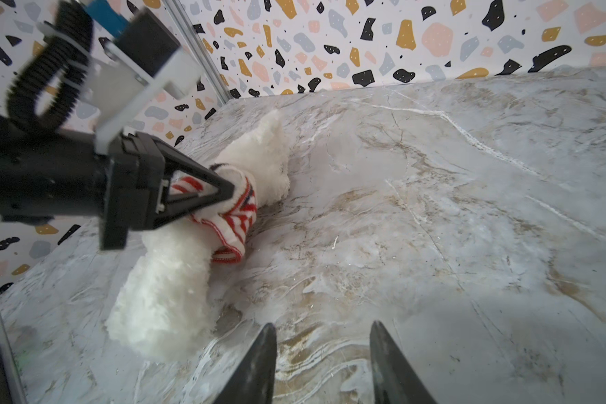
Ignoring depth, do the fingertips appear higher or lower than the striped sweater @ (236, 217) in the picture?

In the picture, the fingertips appear lower than the striped sweater @ (236, 217).

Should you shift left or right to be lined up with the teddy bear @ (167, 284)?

It's left for the teddy bear @ (167, 284).

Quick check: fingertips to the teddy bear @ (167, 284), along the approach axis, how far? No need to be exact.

101 mm from the fingertips.

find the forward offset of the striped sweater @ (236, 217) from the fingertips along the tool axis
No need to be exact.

I'd say 168 mm.

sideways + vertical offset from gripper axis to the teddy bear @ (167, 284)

You'd move 144 mm left and 74 mm down.

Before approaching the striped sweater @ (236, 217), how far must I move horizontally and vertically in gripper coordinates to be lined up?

It's 96 mm left and 45 mm down.

